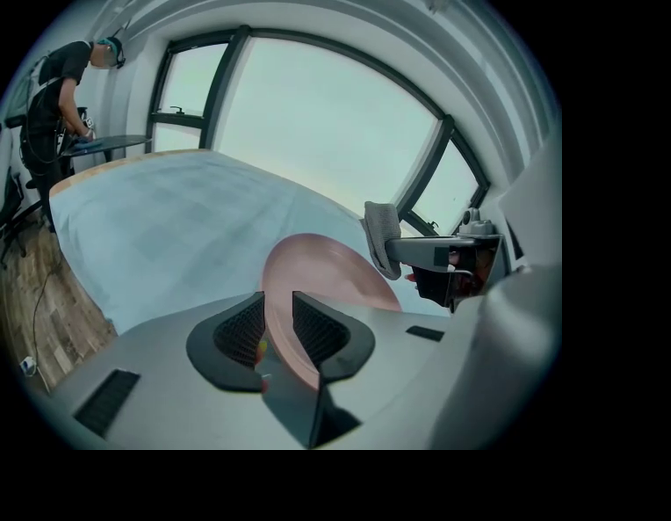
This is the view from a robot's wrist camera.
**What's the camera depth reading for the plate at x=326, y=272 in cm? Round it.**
22

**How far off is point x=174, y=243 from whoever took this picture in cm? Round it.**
15

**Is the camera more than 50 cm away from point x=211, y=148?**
yes

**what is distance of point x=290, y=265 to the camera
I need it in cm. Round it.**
20

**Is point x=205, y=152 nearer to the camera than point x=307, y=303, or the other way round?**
point x=307, y=303

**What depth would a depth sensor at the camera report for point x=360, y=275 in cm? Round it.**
24

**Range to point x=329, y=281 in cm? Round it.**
21

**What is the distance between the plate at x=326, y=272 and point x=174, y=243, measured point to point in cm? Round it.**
24

